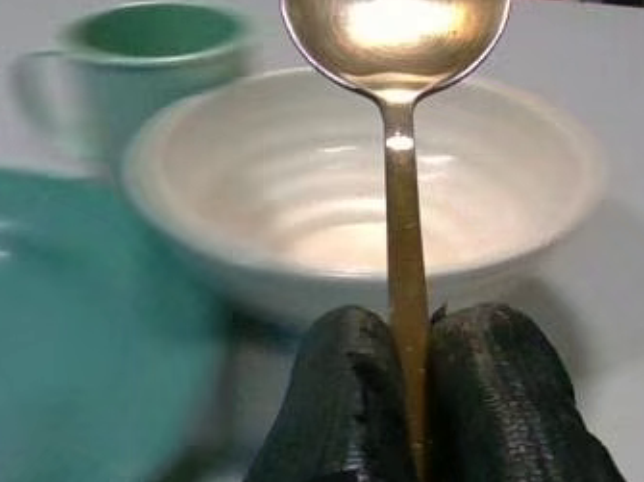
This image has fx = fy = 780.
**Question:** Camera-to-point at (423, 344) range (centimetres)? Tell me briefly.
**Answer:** Its depth is about 9.5 centimetres.

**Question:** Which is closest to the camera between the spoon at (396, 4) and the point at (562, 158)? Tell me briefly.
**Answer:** The spoon at (396, 4) is in front.

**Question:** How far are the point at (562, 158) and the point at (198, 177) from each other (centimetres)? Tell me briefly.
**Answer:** About 13.1 centimetres, straight-line.

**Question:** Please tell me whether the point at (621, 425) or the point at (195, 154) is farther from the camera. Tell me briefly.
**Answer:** It would be the point at (195, 154).

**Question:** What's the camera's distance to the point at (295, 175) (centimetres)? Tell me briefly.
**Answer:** Maybe 31.3 centimetres.

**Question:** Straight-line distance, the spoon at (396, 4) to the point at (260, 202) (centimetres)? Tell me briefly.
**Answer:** Best guess: 17.0 centimetres.

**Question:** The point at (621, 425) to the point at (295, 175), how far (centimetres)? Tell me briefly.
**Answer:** Straight line: 15.4 centimetres.

